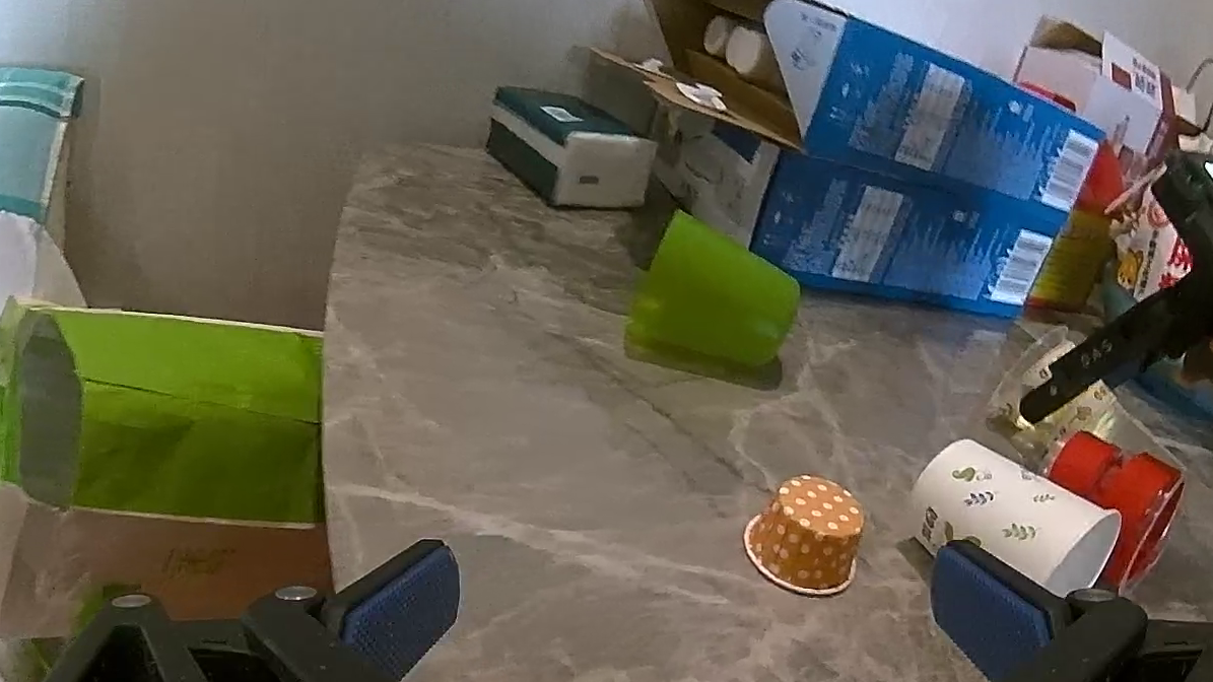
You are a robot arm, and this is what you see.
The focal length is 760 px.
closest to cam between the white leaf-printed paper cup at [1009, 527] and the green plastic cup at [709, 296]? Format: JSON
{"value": "white leaf-printed paper cup"}
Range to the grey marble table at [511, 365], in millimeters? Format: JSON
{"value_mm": 375}
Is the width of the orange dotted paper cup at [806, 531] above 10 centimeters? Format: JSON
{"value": false}
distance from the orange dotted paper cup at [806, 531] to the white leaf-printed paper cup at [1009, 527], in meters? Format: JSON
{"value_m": 0.083}
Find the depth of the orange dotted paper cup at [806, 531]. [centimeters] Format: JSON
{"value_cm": 28.5}
